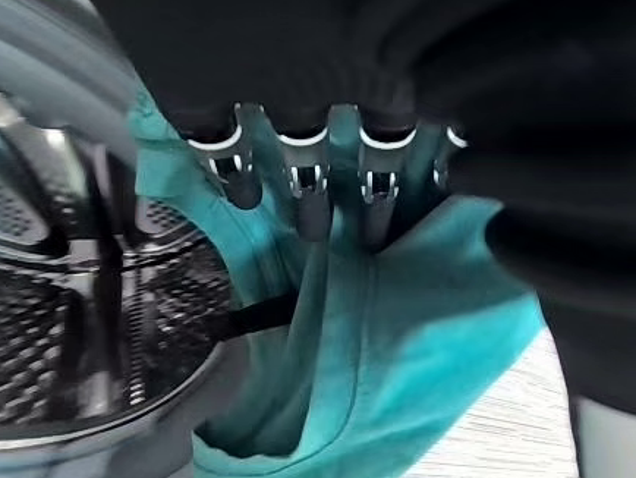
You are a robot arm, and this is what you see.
Of the point at (239,219) and the point at (579,206), the one in front from the camera's view is the point at (579,206).
The vector from the point at (239,219) to the point at (578,339) has a length of 16cm.
Between the point at (597,411) and the point at (298,351), the more distant from the lens is the point at (298,351).
The point at (438,119) lies at a distance from the point at (579,206) of about 3cm.
Of the point at (603,189) and the point at (438,119), the lower depth value goes to the point at (603,189).
